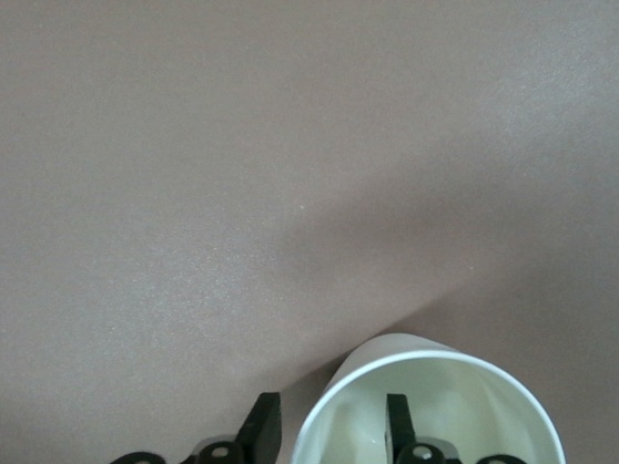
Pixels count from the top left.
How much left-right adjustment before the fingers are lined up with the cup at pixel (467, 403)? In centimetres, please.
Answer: 5.8 centimetres to the right
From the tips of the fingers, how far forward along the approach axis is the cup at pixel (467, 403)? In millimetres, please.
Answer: 25 millimetres
